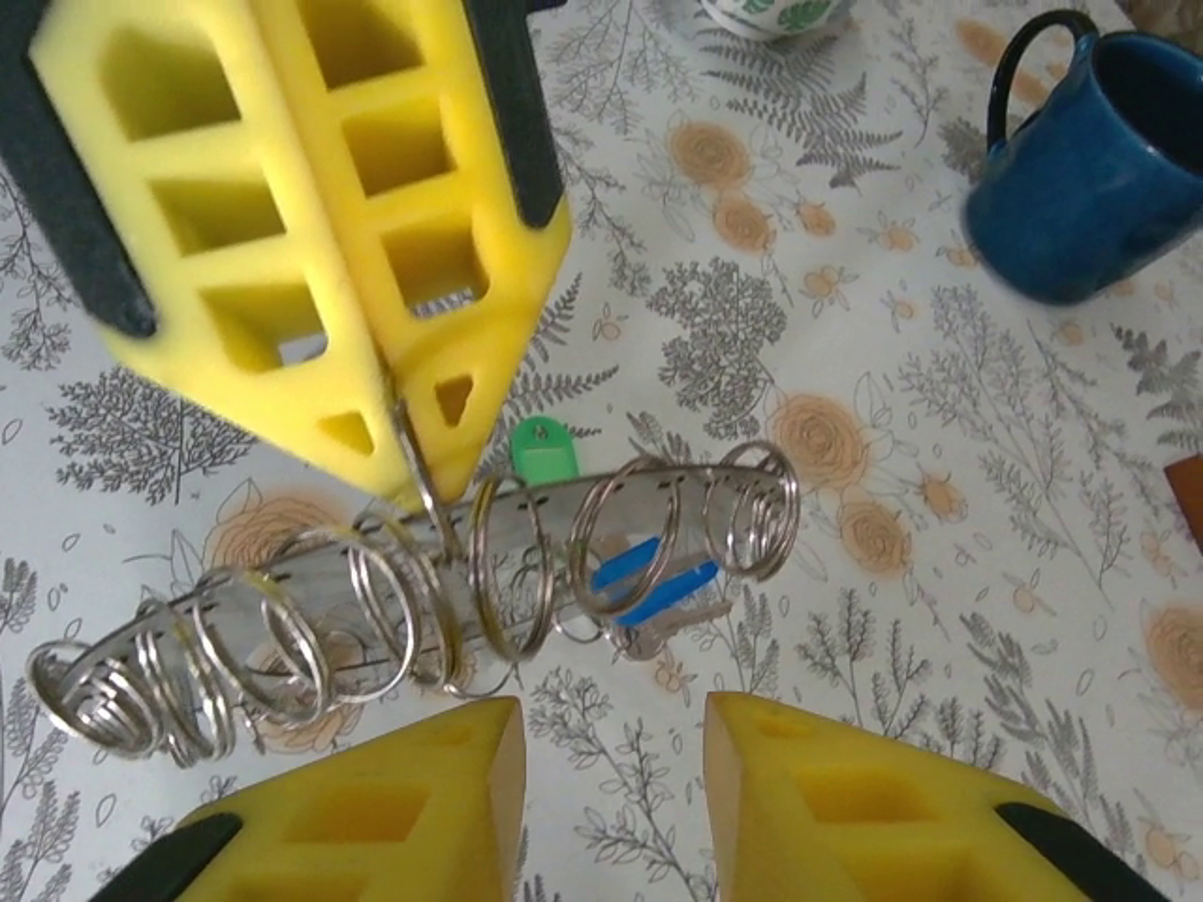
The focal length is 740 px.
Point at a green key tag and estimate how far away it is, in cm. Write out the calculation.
Pixel: (540, 450)
Edge pixels: (512, 455), (571, 444)
Apparent span = sqrt((571 - 512)^2 + (455 - 444)^2) = 60 px
True span ≈ 2.1 cm
Distance from the camera = focal length * true span / apparent span = 740 * 2.1 / 60 = 25.9 cm
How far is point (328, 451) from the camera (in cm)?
8.4
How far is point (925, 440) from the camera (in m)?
0.298
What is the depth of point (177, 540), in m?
0.211
